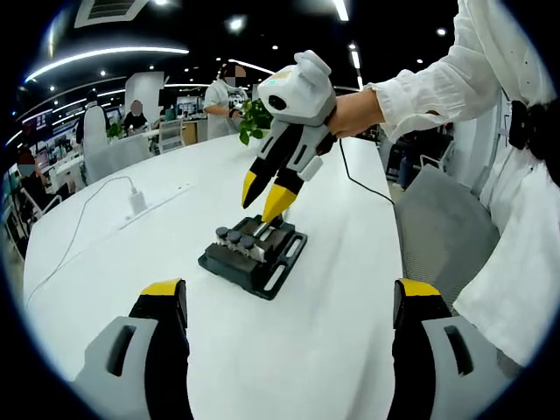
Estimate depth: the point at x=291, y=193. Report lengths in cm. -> 21.0 centimetres
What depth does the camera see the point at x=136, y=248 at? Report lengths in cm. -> 26.5 centimetres
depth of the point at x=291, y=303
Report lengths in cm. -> 22.0 centimetres
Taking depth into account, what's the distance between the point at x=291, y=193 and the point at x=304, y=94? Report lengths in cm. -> 11.1 centimetres
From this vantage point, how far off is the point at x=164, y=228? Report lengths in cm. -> 33.2 centimetres
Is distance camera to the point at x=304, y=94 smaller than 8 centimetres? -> no
